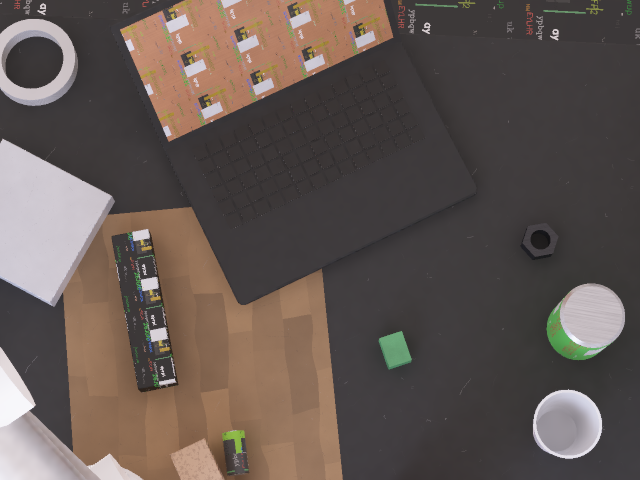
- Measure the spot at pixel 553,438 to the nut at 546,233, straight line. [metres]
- 0.25m
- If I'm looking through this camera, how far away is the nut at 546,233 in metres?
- 1.87m
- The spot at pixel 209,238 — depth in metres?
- 1.87m
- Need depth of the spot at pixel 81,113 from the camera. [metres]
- 1.91m
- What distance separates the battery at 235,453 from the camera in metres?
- 1.80m
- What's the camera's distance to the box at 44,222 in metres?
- 1.85m
